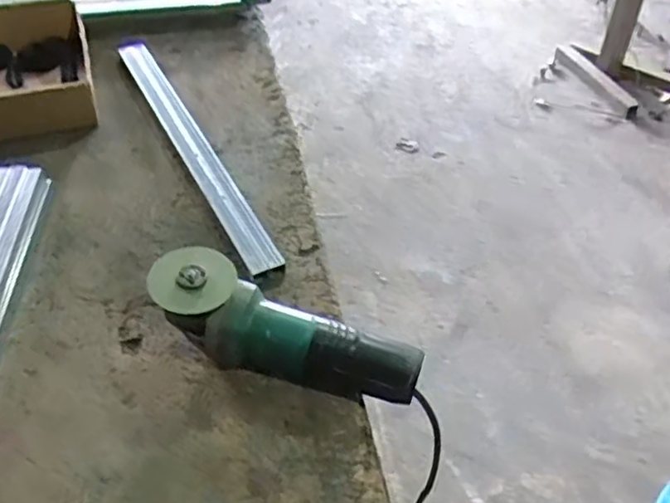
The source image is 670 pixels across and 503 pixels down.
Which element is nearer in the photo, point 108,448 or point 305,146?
point 108,448

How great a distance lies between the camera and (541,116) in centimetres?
218.1

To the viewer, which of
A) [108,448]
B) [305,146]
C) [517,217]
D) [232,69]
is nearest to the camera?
[108,448]

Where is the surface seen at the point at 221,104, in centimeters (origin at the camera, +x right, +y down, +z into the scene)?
(-17.1, -22.3, 97.9)

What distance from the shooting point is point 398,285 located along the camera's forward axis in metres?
1.668

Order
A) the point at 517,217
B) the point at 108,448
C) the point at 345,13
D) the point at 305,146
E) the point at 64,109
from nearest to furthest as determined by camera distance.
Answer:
1. the point at 108,448
2. the point at 64,109
3. the point at 517,217
4. the point at 305,146
5. the point at 345,13

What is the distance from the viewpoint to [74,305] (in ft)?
2.330

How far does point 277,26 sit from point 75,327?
2223mm

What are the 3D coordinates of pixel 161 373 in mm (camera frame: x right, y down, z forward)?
(-176, 124, 656)

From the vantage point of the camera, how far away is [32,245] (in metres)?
0.775

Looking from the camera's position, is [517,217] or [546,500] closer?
[546,500]

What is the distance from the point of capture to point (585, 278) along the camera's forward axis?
67.72 inches

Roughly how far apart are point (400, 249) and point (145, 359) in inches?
45.32

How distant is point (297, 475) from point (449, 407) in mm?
908

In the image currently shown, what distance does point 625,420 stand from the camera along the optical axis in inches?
55.55

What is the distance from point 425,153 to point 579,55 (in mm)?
816

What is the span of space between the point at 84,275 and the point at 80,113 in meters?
0.288

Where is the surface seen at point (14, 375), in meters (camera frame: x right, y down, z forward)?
(-0.320, 0.124, 0.644)

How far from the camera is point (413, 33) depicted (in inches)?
100.22

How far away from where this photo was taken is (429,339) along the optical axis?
155.9 centimetres

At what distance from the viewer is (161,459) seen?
1.939ft

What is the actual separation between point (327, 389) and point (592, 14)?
2.364 m

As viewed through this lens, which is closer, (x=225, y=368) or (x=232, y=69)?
(x=225, y=368)
